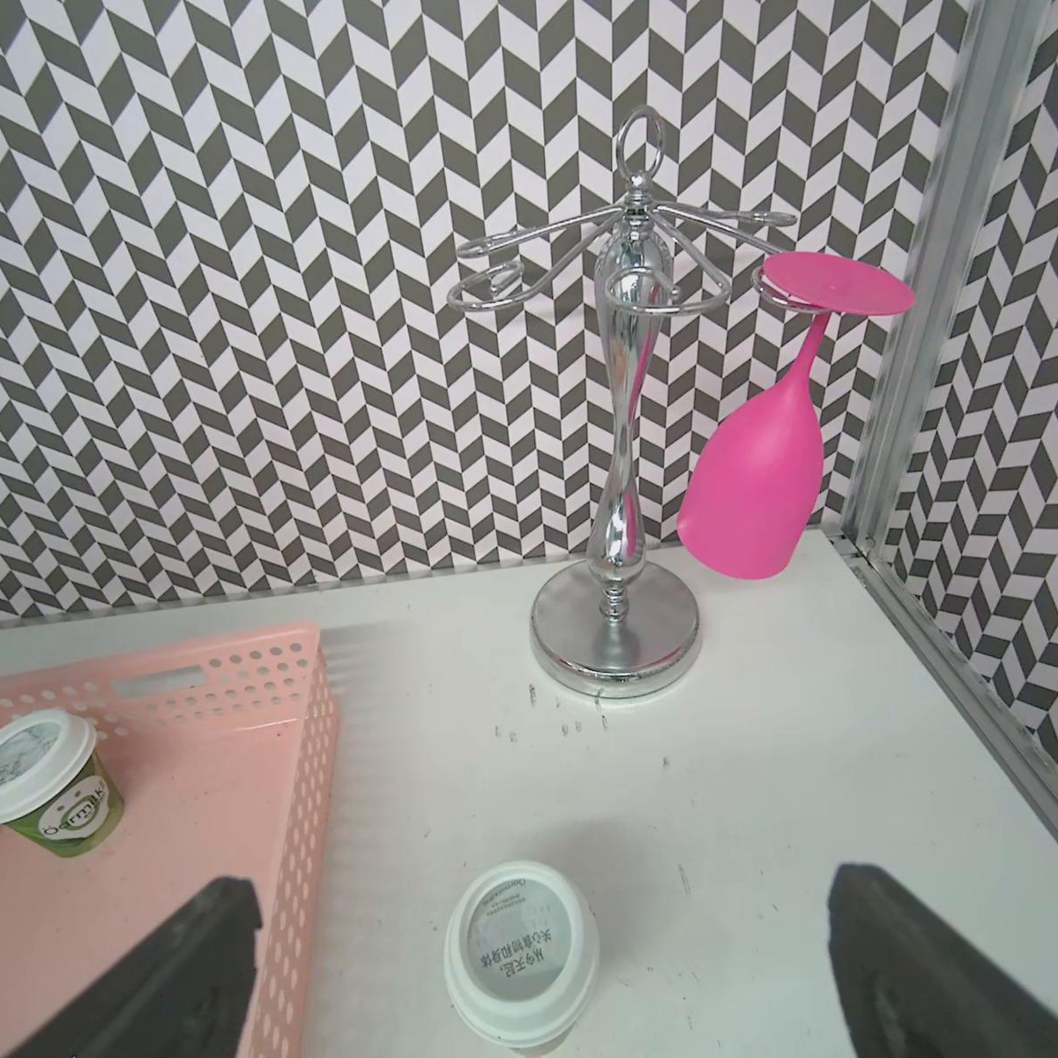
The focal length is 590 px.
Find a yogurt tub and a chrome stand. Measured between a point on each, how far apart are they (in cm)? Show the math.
Yogurt tub: at (35, 784), depth ≈ 35.8 cm
Chrome stand: at (612, 637), depth ≈ 48.7 cm
Gap across the image ≈ 38.1 cm
Depth gap = 48.7 − 35.8 = 12.9 cm
Total distance = √(gap across the image² + depth gap²) = √(38.1² + 12.9²) = 40.2 cm
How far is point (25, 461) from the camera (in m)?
0.533
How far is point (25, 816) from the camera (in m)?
0.362
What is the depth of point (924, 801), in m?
0.387
